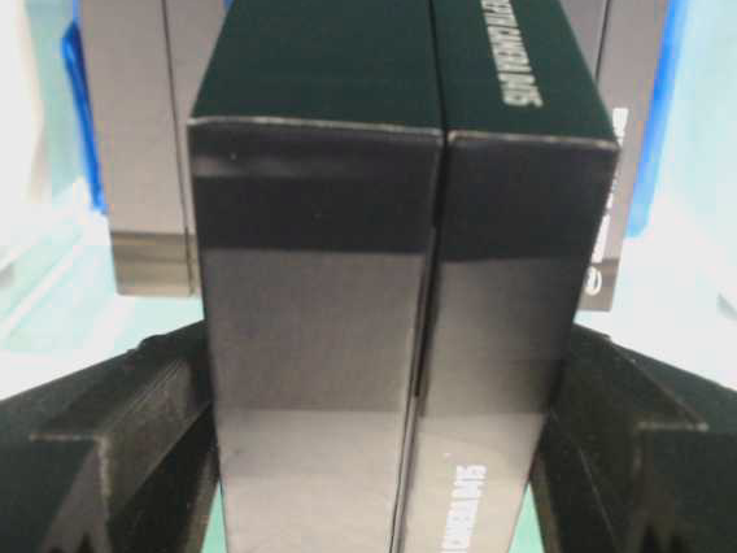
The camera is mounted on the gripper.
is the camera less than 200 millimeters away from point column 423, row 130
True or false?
true
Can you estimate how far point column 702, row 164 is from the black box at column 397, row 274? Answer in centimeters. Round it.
30 centimeters
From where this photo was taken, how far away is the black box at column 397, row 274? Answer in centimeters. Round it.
11 centimeters
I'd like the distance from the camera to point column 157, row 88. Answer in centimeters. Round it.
31 centimeters
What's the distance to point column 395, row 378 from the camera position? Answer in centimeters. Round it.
12 centimeters
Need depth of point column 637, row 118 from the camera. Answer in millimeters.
308 millimeters
